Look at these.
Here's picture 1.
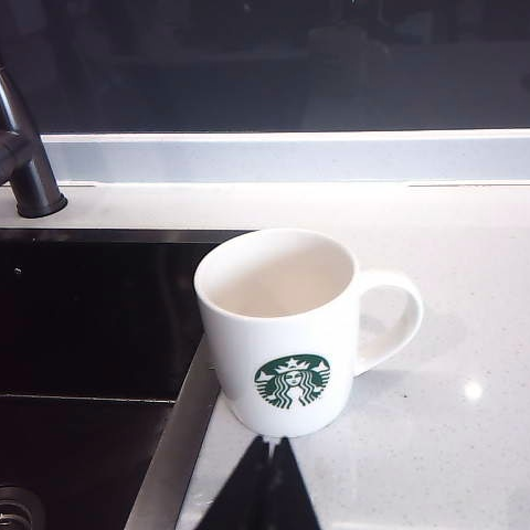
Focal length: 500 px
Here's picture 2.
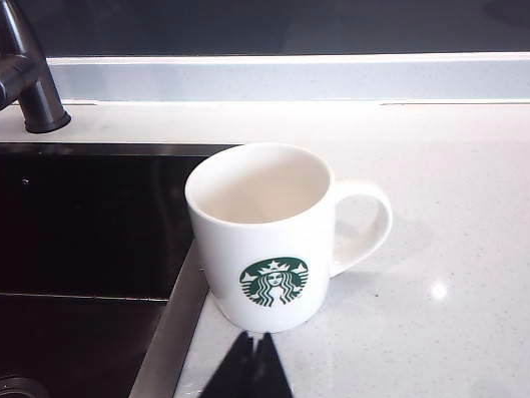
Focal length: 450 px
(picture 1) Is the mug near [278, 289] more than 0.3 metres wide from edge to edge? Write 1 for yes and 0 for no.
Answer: 0
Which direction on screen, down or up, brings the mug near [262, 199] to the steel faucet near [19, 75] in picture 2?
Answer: up
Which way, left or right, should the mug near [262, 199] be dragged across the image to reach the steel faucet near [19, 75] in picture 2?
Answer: left
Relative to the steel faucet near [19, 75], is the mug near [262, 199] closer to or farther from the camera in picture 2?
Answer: closer
